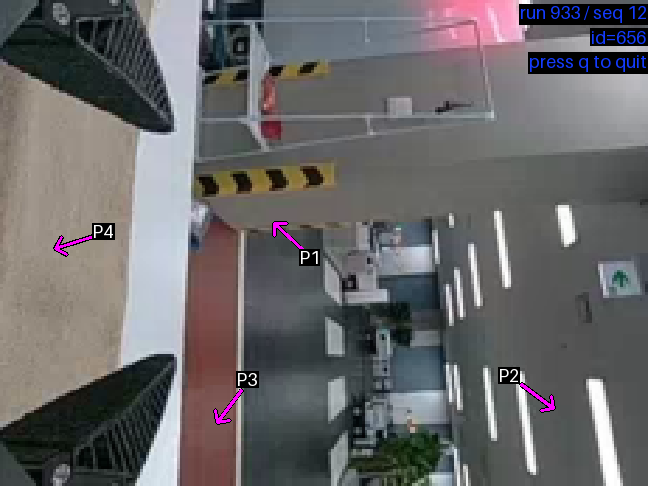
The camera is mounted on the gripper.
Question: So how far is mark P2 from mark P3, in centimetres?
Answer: 378

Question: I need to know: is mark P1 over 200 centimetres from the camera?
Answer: yes

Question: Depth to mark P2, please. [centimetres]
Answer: 467

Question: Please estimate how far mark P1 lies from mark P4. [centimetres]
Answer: 259

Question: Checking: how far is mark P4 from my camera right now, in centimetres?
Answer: 36

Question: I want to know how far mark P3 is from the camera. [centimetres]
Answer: 275

